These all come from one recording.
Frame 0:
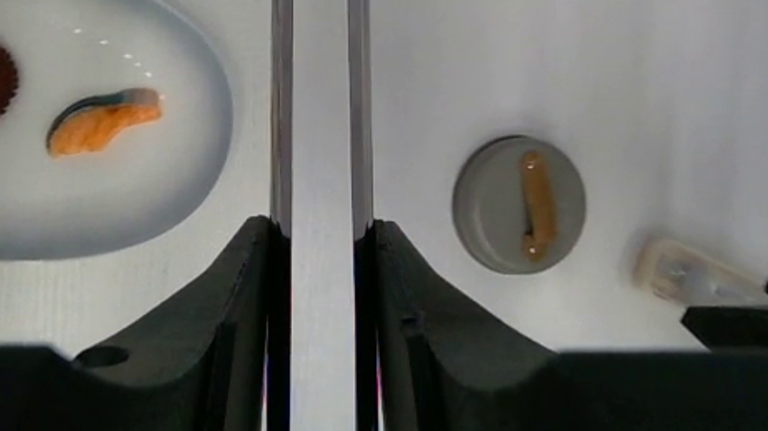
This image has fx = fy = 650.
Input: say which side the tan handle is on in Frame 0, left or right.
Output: right
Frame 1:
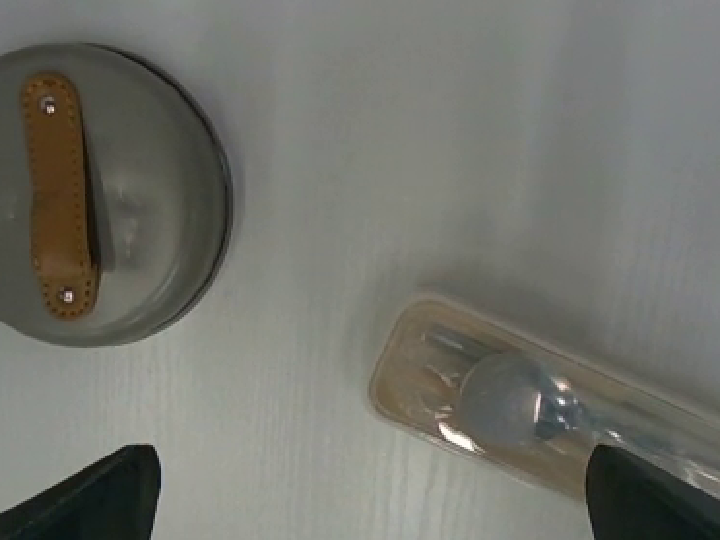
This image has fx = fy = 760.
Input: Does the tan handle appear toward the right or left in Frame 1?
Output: left
